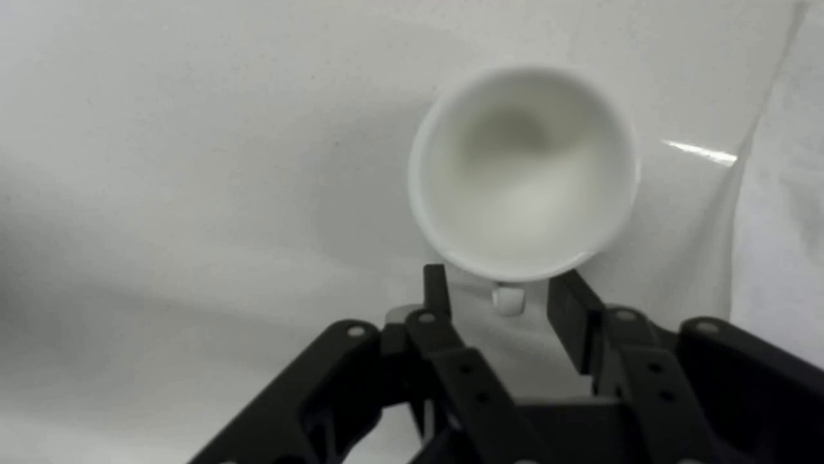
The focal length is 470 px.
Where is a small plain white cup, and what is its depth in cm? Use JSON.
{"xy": [524, 166], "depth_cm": 16.4}
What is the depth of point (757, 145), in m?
0.17
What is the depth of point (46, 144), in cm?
18.7
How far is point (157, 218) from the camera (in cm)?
19.5
